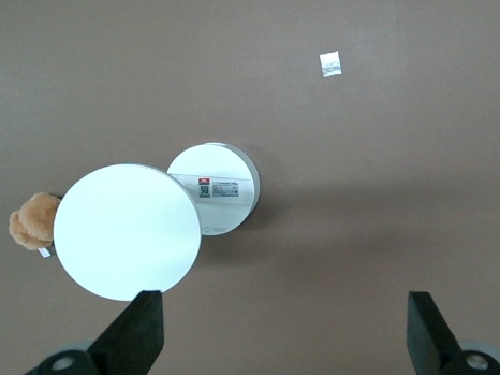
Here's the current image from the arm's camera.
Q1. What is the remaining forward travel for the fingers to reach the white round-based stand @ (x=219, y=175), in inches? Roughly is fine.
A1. 14 inches.

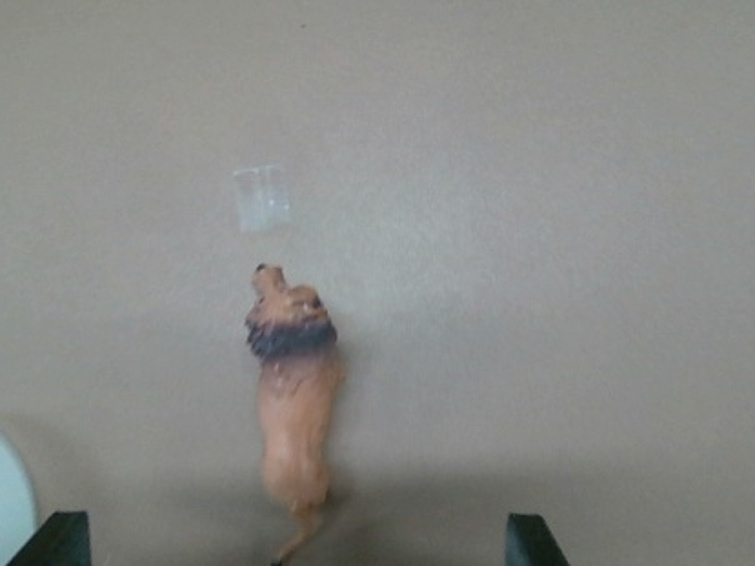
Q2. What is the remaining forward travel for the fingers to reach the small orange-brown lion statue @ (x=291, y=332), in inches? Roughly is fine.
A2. 5 inches.

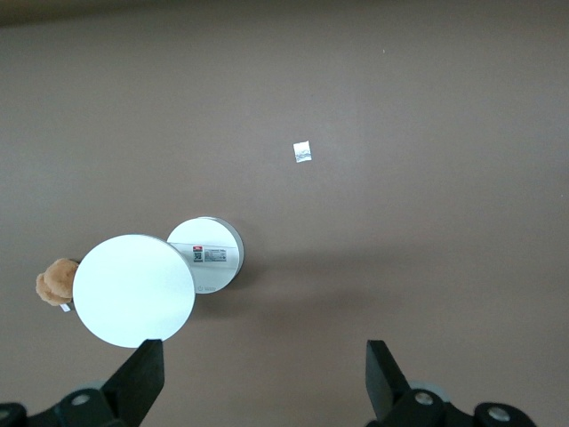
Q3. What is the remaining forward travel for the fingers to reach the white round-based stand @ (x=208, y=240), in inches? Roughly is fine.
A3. 14 inches.

